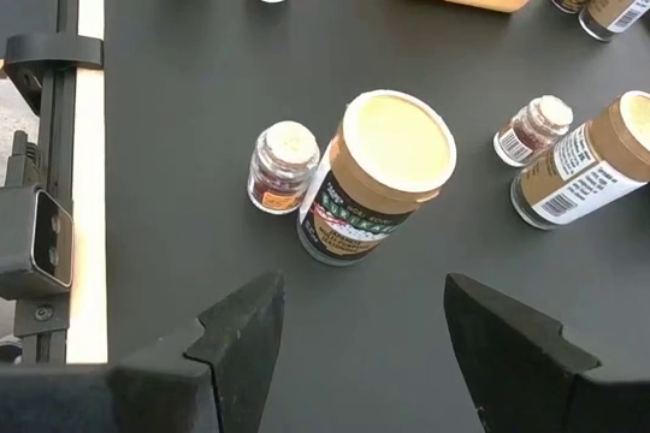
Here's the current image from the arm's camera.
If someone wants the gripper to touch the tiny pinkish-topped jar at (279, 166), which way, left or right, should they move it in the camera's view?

left

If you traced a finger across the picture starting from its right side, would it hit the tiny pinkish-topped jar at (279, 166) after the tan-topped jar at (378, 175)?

yes

